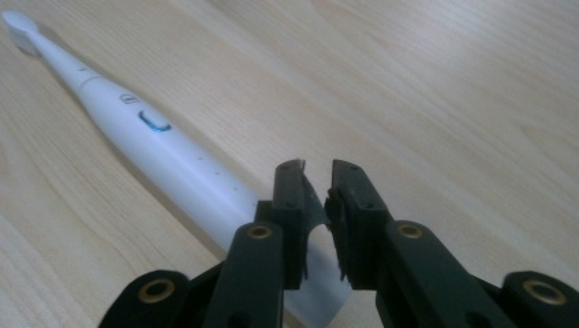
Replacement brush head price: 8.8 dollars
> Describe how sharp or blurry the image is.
Slightly soft and grainy
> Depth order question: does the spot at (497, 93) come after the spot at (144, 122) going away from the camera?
Yes.
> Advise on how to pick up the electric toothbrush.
Grip it gently around the handle
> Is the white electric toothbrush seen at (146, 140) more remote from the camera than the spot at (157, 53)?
No.
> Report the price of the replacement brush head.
The replacement brush head costs 8.8 dollars.
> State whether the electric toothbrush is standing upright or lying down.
Lying down
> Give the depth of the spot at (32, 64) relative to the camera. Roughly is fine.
0.17 m.
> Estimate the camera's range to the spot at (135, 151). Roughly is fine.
0.13 m.
